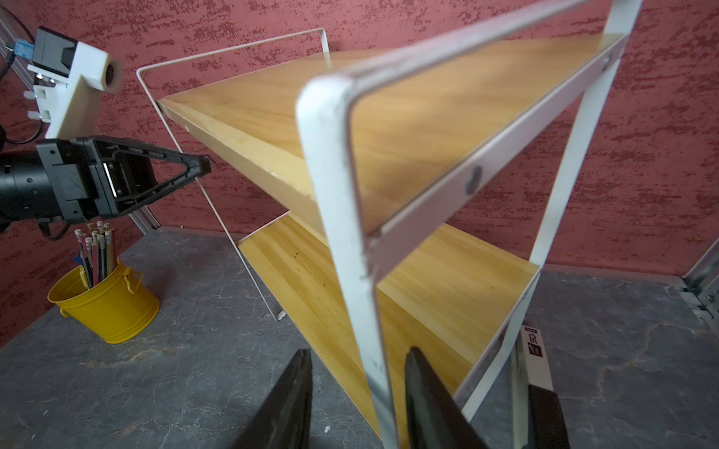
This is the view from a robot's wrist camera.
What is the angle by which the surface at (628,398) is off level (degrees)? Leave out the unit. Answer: 0
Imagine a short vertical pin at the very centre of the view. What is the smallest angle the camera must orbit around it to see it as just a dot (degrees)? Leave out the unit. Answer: 52
